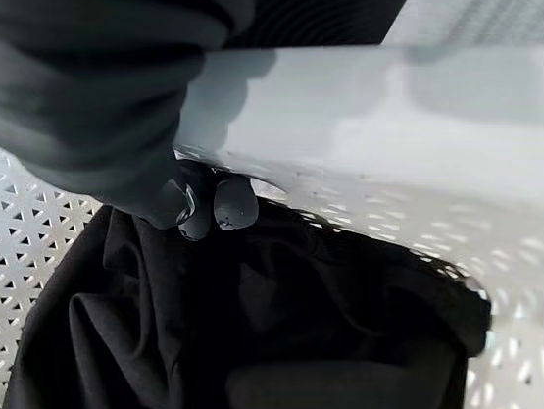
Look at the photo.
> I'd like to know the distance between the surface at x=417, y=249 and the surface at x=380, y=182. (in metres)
roughly 0.061 metres
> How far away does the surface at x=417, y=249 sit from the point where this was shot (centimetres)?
roughly 11.5 centimetres
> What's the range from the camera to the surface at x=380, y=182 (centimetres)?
roughly 6.6 centimetres
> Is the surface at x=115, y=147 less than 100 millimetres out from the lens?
yes
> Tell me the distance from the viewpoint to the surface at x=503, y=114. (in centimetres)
roughly 4.5 centimetres
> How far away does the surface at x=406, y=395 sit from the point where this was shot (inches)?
roughly 4.0 inches
